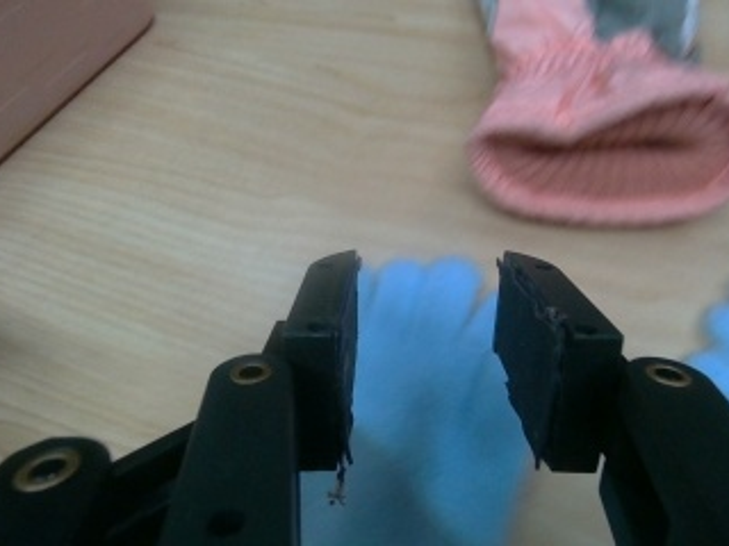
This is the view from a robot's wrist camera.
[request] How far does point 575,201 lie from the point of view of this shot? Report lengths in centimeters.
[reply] 18.4 cm or so.
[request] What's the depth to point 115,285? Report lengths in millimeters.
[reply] Somewhere near 209 mm.
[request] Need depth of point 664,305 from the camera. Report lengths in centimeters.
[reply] 17.0 cm or so.
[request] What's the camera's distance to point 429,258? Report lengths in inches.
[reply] Roughly 7.7 in from the viewpoint.
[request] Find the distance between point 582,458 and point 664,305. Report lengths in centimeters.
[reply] ~11.9 cm
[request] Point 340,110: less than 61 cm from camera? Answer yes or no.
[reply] yes
